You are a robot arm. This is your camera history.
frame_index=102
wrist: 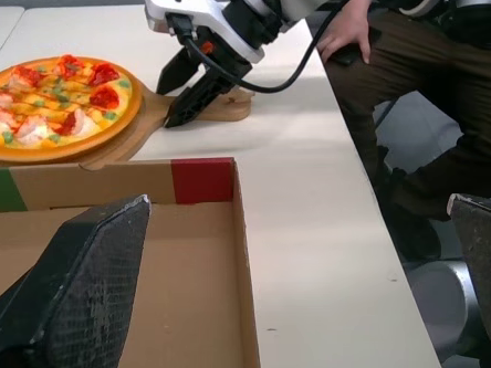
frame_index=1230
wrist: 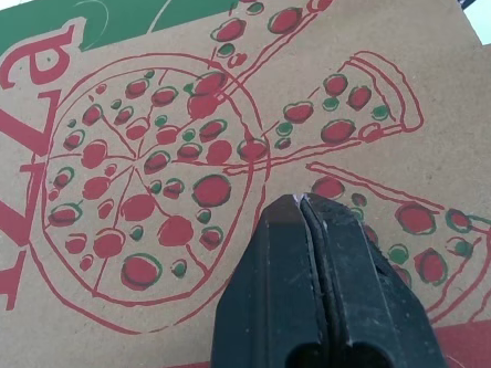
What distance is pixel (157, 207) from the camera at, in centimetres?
12.2

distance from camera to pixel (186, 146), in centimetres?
12.9

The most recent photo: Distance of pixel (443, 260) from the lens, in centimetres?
8.9

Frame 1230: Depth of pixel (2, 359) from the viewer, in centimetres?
11.3

